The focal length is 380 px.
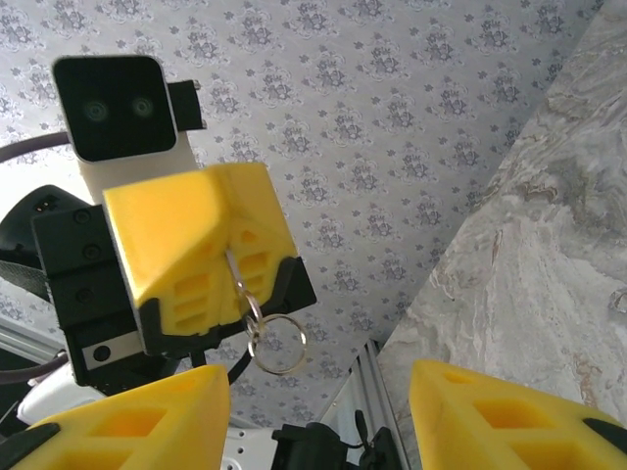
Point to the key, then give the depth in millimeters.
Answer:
[235, 280], 115 millimeters

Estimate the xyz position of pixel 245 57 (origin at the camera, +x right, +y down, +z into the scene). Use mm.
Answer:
(-109, -280, 597)

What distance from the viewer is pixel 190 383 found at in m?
0.080

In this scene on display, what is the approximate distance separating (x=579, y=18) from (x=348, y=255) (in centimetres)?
52.0

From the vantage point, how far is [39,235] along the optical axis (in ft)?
0.469

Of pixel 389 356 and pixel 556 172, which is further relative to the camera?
pixel 389 356

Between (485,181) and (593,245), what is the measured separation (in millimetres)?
321

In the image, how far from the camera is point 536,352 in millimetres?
350

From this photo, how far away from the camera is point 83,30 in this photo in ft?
1.923

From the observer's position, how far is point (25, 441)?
6.1 cm

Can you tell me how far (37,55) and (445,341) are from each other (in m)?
0.740

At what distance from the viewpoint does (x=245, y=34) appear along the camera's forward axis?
0.589 m

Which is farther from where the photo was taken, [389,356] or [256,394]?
[256,394]

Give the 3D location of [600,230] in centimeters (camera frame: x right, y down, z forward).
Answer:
(26.2, -0.4, 34.8)

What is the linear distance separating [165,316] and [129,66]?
11.2 cm

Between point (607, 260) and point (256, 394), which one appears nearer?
point (607, 260)

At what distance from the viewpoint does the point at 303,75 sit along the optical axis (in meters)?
0.604

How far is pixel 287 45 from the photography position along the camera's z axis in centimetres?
59.3
